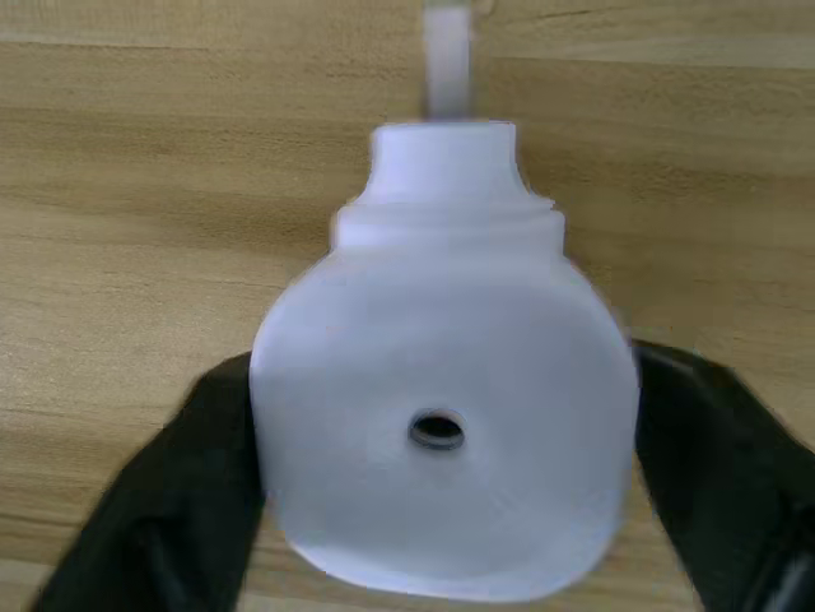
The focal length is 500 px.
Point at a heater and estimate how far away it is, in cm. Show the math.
Location: (439, 427)
Opposite edges: (256, 338), (637, 376)
Span in pixels = √((637 - 256)² + (376 - 338)²) = 383 px
Actual span ≈ 5.7 cm
Distance = focal length × actual span / span in pixels = 500 × 5.7 / 383 = 7.4 cm
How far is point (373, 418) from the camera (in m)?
0.073
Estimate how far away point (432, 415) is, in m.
0.074
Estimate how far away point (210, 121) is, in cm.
10.7
